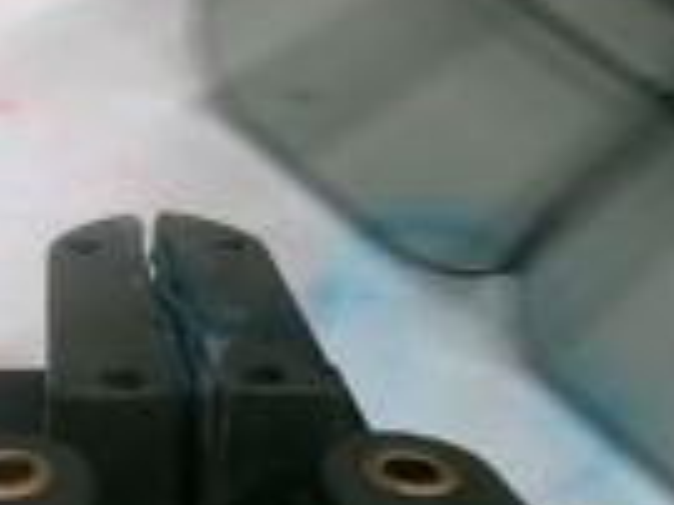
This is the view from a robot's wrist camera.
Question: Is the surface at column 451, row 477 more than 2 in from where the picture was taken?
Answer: yes

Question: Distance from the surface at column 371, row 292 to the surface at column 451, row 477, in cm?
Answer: approximately 8.1 cm

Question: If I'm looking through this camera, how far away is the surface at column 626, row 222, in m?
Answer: approximately 0.143 m

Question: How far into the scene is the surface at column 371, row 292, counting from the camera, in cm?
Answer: approximately 16.2 cm

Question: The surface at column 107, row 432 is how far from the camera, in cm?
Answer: approximately 8.3 cm

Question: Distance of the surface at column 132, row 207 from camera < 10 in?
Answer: yes

